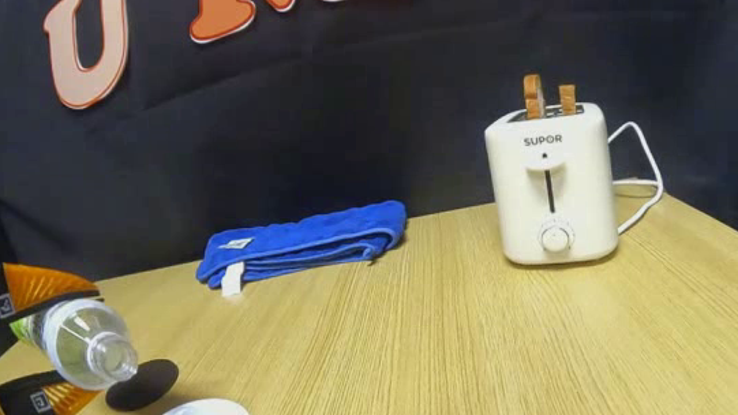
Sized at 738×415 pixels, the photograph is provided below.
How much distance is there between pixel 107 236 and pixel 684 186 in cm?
109.8

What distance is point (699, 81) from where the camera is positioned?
1.603 ft

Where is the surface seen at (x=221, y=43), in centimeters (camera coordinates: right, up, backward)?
(-24.9, 29.3, -62.7)

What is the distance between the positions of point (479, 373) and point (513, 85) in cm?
46.7

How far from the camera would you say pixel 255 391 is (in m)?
0.330

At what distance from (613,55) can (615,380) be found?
0.521 metres

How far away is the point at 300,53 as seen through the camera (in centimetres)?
61.7

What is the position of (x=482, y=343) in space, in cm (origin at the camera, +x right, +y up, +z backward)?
(8.4, -11.9, -31.3)

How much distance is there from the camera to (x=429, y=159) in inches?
25.76

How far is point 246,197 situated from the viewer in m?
0.738

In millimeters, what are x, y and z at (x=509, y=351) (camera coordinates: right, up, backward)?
(99, -119, -290)

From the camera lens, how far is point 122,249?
0.829m

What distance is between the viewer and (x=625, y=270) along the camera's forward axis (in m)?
0.348

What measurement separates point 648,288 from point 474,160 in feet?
1.247

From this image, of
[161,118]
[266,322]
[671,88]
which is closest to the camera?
[266,322]

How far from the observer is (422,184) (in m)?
0.675

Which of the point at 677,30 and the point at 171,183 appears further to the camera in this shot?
the point at 171,183

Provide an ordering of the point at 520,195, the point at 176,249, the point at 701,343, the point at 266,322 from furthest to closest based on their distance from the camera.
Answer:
1. the point at 176,249
2. the point at 266,322
3. the point at 520,195
4. the point at 701,343

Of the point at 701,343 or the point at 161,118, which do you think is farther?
the point at 161,118

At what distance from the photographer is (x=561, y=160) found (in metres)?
0.359

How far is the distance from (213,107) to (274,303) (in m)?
0.383

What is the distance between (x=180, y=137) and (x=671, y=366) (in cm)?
76.3

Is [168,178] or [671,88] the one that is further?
[168,178]
